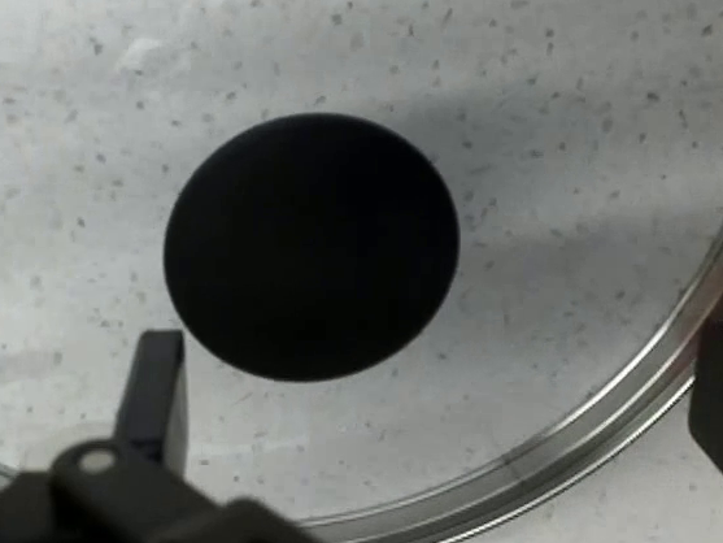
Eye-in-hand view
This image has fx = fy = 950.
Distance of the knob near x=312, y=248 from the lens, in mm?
182
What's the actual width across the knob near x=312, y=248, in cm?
5.7
